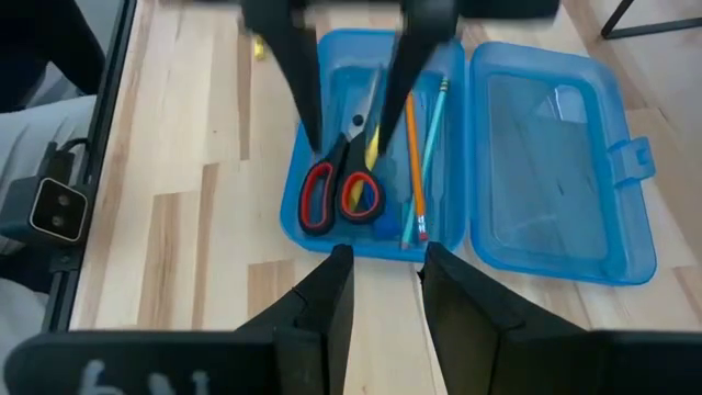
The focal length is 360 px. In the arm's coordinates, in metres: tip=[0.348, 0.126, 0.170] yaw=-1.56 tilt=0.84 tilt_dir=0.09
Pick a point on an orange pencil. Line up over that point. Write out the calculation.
Orange pencil: at (415, 164)
Going straight down, the gripper lands at: (392, 333)
Error right in the picture ≈ 0.027 m
Error up in the picture ≈ 0.139 m
Picture right, in the arm's axes = (cos(yaw), sin(yaw)) = (cos(-1.56), sin(-1.56)) = (0.011, -1.000)
Picture up, in the arm's axes = (-sin(yaw), cos(yaw)) = (1.000, 0.011)
Move = error right · picture right + error up · picture up = 0.027 · (0.011, -1.000) + 0.139 · (1.000, 0.011) = (0.139, -0.025) m
Target = tip + move = (0.348, 0.126) + (0.139, -0.025) = (0.487, 0.101) m
Length of the move = √(0.139² + (-0.025)²) = 0.141 m
Lined up before the move (within 0.02 m)? 0.141 ≥ 0.02, so no
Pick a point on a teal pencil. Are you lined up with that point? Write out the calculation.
Teal pencil: at (437, 114)
Going straight down, the gripper lands at: (392, 333)
Error right in the picture ≈ 0.052 m
Error up in the picture ≈ 0.192 m
Picture right, in the arm's axes = (cos(yaw), sin(yaw)) = (cos(-1.56), sin(-1.56)) = (0.011, -1.000)
Picture up, in the arm's axes = (-sin(yaw), cos(yaw)) = (1.000, 0.011)
Move = error right · picture right + error up · picture up = 0.052 · (0.011, -1.000) + 0.192 · (1.000, 0.011) = (0.193, -0.050) m
Target = tip + move = (0.348, 0.126) + (0.193, -0.050) = (0.541, 0.076) m
Length of the move = √(0.193² + (-0.050)²) = 0.199 m
Lined up (within 0.02 m)? 0.199 ≥ 0.02, so no
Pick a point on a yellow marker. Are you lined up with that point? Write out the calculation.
Yellow marker: at (371, 162)
Going straight down, the gripper lands at: (392, 333)
Error right in the picture ≈ -0.011 m
Error up in the picture ≈ 0.140 m
Picture right, in the arm's axes = (cos(yaw), sin(yaw)) = (cos(-1.56), sin(-1.56)) = (0.011, -1.000)
Picture up, in the arm's axes = (-sin(yaw), cos(yaw)) = (1.000, 0.011)
Move = error right · picture right + error up · picture up = -0.011 · (0.011, -1.000) + 0.140 · (1.000, 0.011) = (0.140, 0.013) m
Target = tip + move = (0.348, 0.126) + (0.140, 0.013) = (0.488, 0.139) m
Length of the move = √(0.140² + 0.013²) = 0.141 m
Lined up (within 0.02 m)? 0.141 ≥ 0.02, so no
